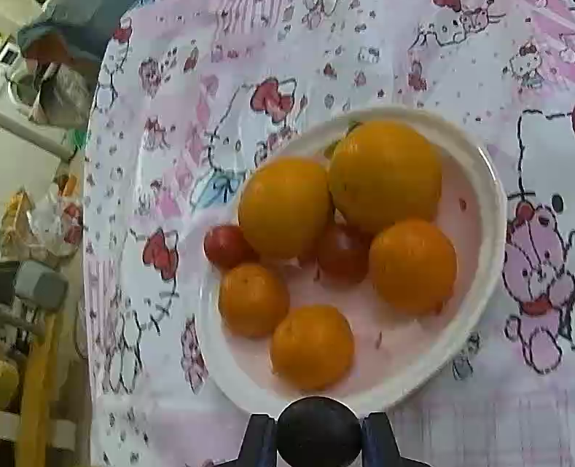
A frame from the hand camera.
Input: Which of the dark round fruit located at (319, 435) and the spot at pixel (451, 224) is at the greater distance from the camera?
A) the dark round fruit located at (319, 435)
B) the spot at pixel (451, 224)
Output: B
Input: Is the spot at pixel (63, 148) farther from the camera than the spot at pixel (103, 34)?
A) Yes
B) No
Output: A
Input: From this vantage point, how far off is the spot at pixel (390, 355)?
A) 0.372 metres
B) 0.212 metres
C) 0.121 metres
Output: B
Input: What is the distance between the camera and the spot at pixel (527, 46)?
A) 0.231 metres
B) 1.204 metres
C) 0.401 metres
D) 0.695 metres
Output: A
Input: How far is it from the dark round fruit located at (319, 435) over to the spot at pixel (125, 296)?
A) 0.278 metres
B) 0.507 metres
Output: A
